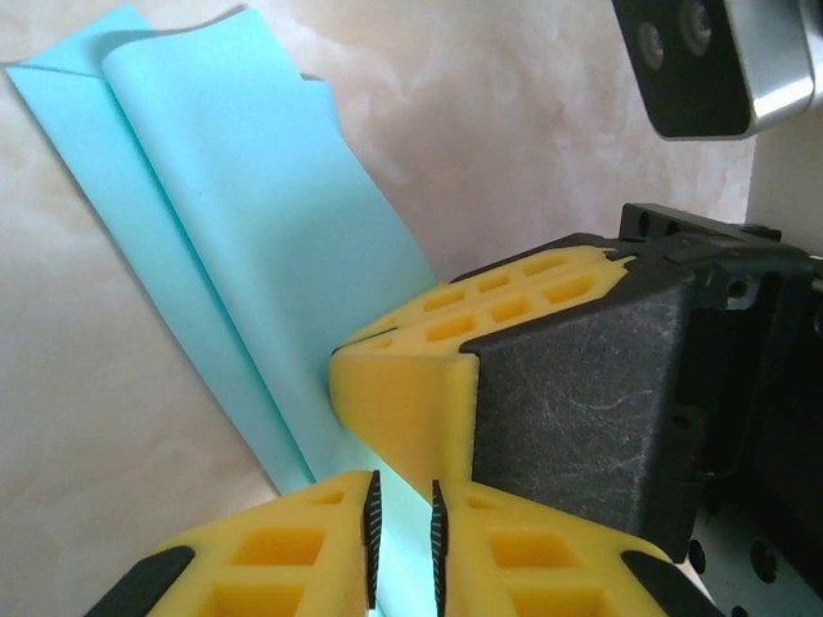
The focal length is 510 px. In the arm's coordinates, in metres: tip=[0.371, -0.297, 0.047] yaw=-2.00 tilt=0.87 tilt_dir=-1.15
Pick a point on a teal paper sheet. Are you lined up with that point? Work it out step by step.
Teal paper sheet: at (266, 250)
Going straight down, the gripper lands at: (407, 497)
Offset right in the image ≈ -0.018 m
Offset up in the image ≈ 0.050 m
Image right, in the arm's axes = (cos(yaw), sin(yaw)) = (cos(-2.00), sin(-2.00)) = (-0.416, -0.909)
Image up, in the arm's axes = (-sin(yaw), cos(yaw)) = (0.909, -0.416)
Move = offset right · image right + offset up · image up = -0.018 · (-0.416, -0.909) + 0.050 · (0.909, -0.416) = (0.053, -0.004) m
New position = tip + move = (0.371, -0.297) + (0.053, -0.004) = (0.424, -0.301) m
Distance to move = √(0.053² + (-0.004)²) = 0.053 m
Lined up (within 0.02 m)? 0.053 ≥ 0.02, so no
